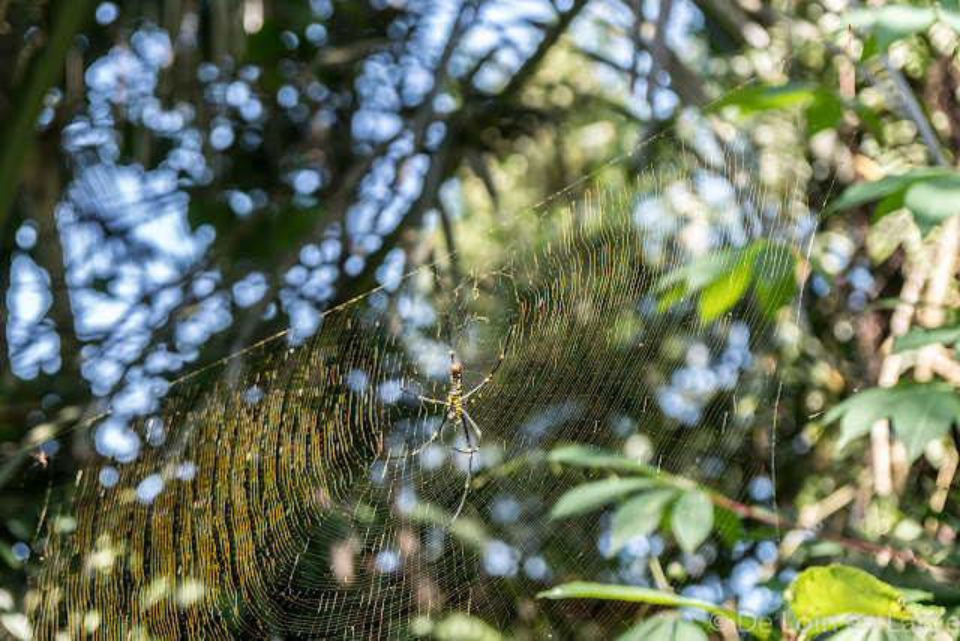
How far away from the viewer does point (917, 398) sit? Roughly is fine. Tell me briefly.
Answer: The range from the camera to point (917, 398) is 87 cm.
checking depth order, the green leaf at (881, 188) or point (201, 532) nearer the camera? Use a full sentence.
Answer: The green leaf at (881, 188) and point (201, 532) differ in depth, and the closer of them is the green leaf at (881, 188).
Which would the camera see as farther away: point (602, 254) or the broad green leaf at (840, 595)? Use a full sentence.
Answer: As for point (602, 254) and the broad green leaf at (840, 595), the farther away is point (602, 254).
